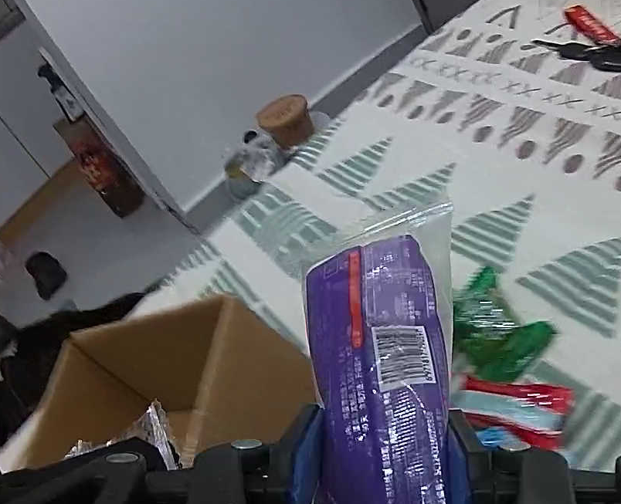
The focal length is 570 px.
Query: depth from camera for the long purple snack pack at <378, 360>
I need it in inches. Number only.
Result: 5.4
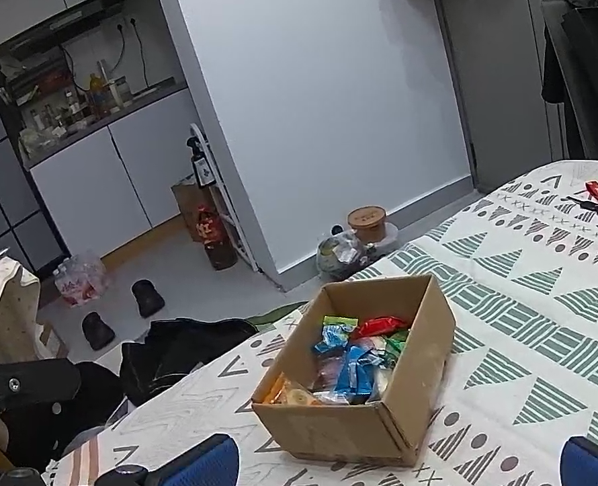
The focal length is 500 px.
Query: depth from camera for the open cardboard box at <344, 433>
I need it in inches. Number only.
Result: 17.4
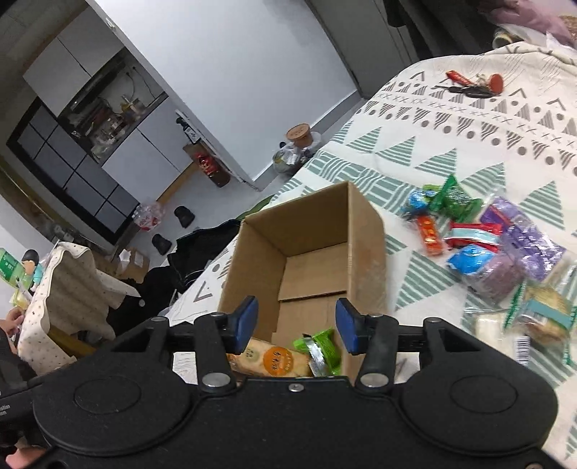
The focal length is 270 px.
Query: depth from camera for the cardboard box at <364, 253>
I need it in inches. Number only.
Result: 9.0
